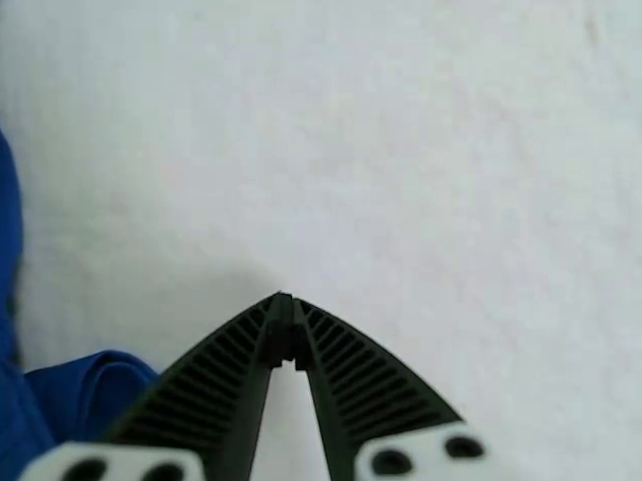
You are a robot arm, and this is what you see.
> Range to point (235, 279) in metres? Number only.
0.157
> I'd like the distance from the camera to point (418, 283). Answer in metres. Number only.
0.156
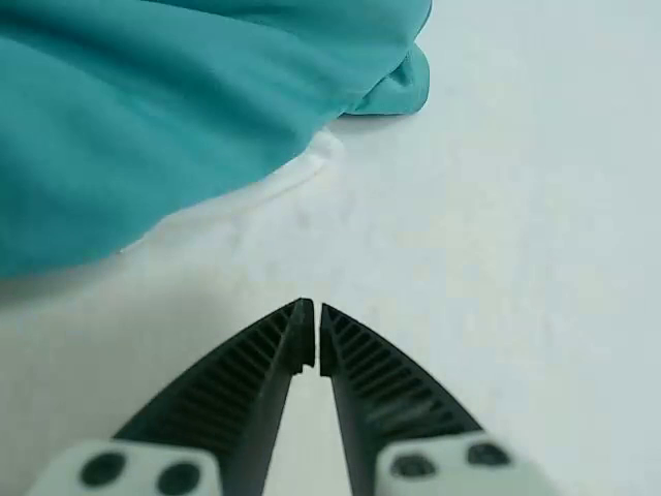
> Range to point (598, 132) in metres? Number only.
0.273
> I'd like the distance from the camera to point (451, 468). Answer in metres. Number only.
0.073
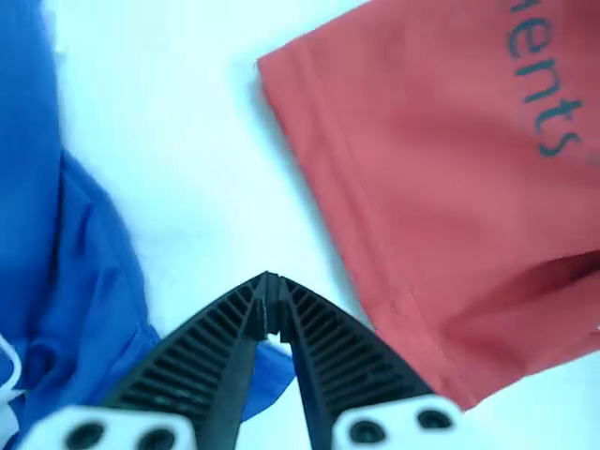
> Range to point (412, 62) in metres? Number only.
0.141
> I'd like the distance from the camera to point (513, 236). Answer in metres. Number only.
0.151
